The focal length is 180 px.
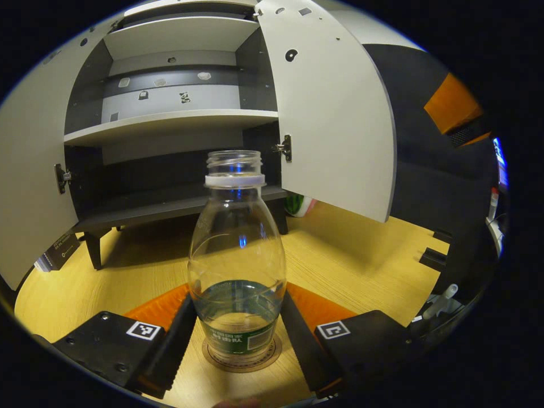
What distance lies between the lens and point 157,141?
44.3cm

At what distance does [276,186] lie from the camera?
42.6cm

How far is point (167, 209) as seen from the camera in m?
0.305

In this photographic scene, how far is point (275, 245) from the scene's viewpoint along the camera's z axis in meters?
0.102

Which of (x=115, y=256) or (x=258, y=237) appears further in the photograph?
(x=115, y=256)

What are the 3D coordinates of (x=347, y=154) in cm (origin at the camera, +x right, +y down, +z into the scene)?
(12.0, -8.4, 25.5)

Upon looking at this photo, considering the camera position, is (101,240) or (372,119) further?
(101,240)

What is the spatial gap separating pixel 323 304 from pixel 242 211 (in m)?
0.090

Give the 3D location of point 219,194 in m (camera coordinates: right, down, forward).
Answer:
(-0.028, -0.006, 0.093)

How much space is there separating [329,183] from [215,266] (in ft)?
0.848

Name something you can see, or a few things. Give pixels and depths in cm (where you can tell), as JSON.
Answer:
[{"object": "clear uncapped bottle", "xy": [236, 255]}, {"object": "grey cabinet", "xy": [170, 119], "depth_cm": 25.6}, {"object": "round brown coaster", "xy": [272, 354]}, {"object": "small dark box", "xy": [58, 251]}]

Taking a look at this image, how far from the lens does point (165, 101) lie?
0.435 meters

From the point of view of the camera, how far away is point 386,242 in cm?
40.6

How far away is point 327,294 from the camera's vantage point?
0.855 feet

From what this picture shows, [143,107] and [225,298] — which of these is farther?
[143,107]

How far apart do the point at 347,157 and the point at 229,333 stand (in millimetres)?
282

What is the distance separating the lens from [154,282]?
253 mm

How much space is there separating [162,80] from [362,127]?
63.1 centimetres
